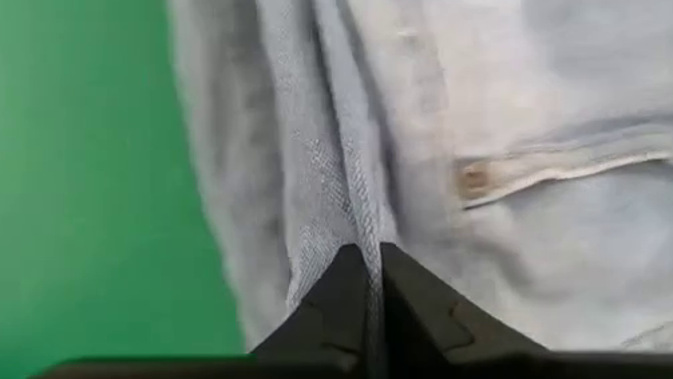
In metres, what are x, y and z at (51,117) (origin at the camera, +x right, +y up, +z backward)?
(-0.145, 0.037, -0.214)

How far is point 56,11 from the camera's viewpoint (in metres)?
0.208

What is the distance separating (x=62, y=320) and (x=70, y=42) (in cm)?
14.7

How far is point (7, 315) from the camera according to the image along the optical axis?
22.7cm

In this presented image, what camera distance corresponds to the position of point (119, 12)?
20.9 centimetres

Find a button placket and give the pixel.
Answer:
(470, 177)

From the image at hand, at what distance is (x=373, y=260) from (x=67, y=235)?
0.196 m

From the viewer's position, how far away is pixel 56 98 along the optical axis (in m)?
0.213

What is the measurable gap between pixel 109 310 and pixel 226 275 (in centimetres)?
6.9

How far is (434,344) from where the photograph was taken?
61 millimetres

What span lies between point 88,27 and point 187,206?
3.95 inches

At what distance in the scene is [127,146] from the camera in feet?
0.712

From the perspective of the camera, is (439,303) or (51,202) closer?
(439,303)

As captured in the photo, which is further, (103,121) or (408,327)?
(103,121)

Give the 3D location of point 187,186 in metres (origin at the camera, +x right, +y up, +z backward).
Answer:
(-0.076, 0.001, -0.220)

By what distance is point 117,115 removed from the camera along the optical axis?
21.5cm

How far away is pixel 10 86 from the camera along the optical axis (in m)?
0.212

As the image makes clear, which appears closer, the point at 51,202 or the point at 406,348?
the point at 406,348
